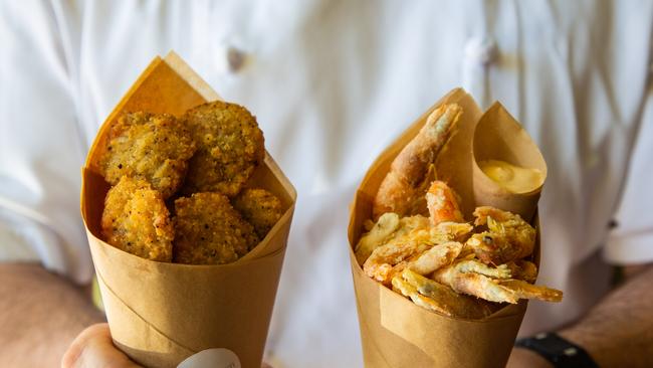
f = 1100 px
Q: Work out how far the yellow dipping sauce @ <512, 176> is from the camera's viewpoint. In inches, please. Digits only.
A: 21.5
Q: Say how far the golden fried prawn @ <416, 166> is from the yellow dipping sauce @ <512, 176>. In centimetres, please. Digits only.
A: 4.8
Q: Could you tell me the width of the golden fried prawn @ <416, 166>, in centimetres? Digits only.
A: 2.1
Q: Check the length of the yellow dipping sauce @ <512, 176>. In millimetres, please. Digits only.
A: 32
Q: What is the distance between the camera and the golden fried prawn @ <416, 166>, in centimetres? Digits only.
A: 54.9
